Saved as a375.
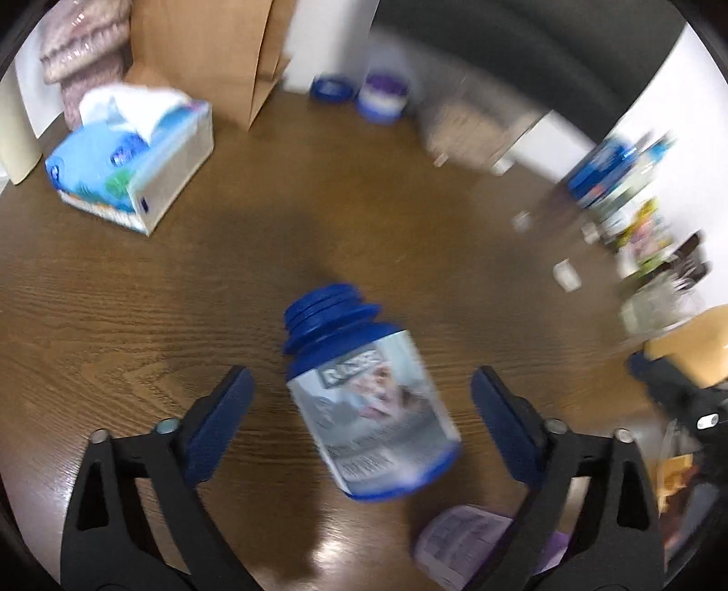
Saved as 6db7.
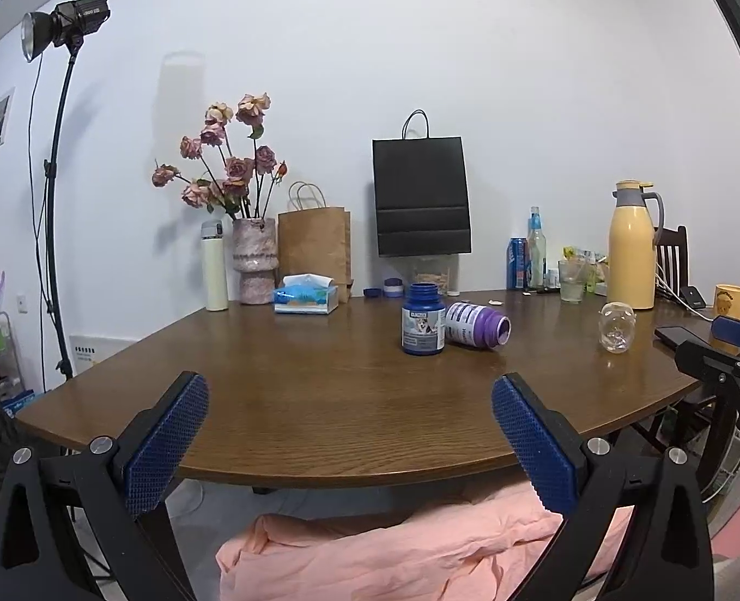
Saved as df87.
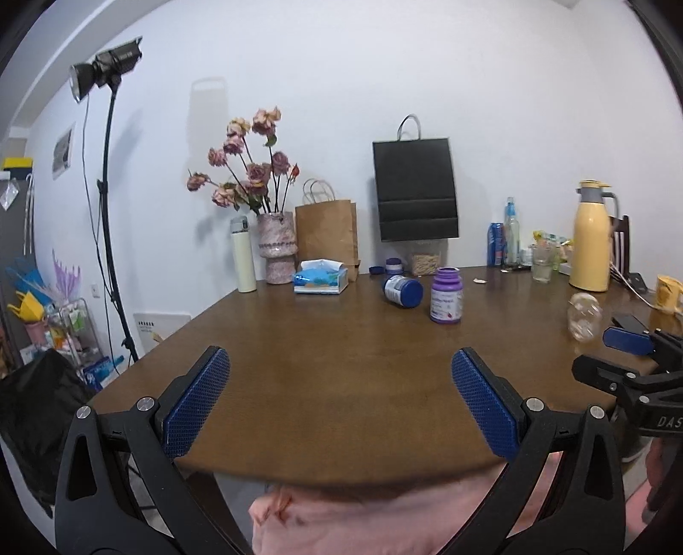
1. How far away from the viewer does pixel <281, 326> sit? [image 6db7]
Somewhere near 25.4 inches.
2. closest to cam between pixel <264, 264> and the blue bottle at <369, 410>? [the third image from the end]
The blue bottle at <369, 410> is in front.
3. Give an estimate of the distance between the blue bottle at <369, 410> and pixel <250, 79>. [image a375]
They're about 10.6 inches apart.
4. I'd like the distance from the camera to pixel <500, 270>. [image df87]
31.3 inches from the camera.
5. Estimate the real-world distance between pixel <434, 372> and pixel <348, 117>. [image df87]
Looks like 33.4 inches.
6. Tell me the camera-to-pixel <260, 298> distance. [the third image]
Around 27.8 inches.
